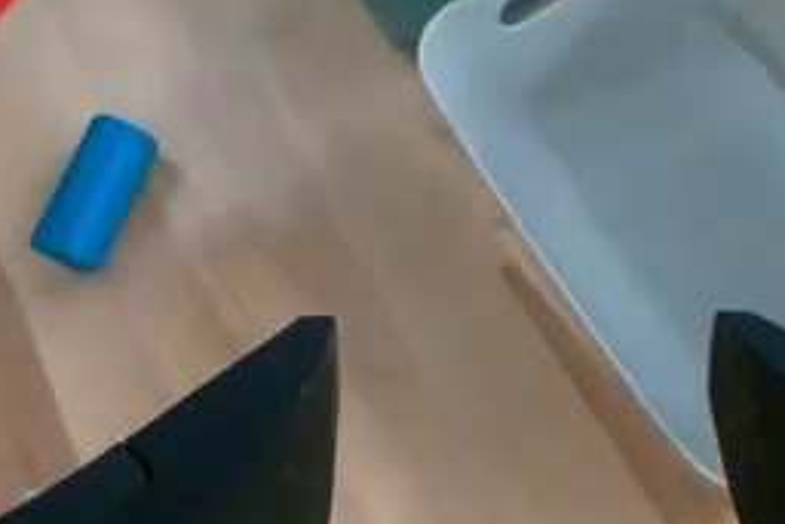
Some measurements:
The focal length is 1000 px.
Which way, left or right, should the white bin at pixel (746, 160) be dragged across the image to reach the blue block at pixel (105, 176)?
left
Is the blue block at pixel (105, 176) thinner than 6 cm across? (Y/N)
Y
